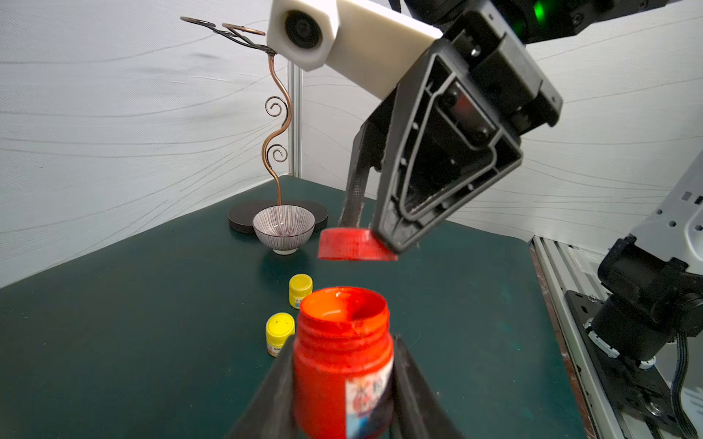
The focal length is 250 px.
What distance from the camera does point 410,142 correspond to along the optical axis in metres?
0.105

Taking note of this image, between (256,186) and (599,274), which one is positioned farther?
(256,186)

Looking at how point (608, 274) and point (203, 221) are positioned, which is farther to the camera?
point (203, 221)

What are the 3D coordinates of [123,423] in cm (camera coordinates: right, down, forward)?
(-20.4, 18.1, 22.4)

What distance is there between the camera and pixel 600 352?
32.4cm

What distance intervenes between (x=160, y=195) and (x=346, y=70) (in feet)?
1.723

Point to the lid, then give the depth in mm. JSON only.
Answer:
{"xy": [356, 247], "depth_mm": 96}

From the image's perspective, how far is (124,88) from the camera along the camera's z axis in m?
0.410

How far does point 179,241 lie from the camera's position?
459mm

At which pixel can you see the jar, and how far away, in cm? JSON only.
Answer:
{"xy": [342, 364], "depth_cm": 6.9}

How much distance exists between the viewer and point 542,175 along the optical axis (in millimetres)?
551

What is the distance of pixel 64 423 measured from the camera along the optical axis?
0.721 ft

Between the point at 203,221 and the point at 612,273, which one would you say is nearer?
the point at 612,273

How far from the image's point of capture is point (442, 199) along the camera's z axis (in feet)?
0.349

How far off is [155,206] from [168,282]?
0.202m

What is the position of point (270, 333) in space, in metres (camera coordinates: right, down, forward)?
(-0.088, 0.127, 0.276)

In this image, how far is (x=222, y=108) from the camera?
576mm

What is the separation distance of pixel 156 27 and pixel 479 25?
55.5cm

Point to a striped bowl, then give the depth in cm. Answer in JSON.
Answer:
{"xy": [283, 228], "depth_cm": 49.1}

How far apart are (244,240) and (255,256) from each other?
5.9 cm
